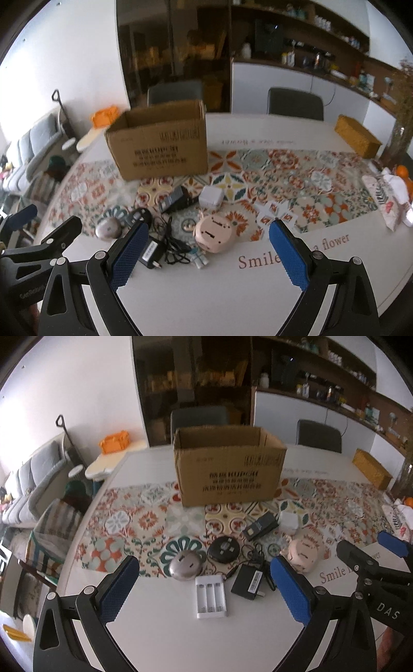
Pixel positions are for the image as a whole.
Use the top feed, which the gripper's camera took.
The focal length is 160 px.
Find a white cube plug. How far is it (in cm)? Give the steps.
Location: (211, 198)
Opposite edges: (207, 209), (215, 186)
Span in the image = √((215 - 207)² + (209 - 186)²) = 24 px
Physical span ≈ 5.1 cm
Distance from the camera = focal length × physical span / span in the image = 160 × 5.1 / 24 = 34.0 cm
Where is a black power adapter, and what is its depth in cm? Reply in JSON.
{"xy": [151, 252], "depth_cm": 23.2}
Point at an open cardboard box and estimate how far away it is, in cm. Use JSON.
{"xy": [160, 145], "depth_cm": 32.6}
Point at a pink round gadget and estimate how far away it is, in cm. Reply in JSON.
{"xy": [213, 234], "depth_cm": 25.3}
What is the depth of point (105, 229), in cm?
26.1
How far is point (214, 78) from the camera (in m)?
1.09
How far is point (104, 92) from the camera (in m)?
1.28
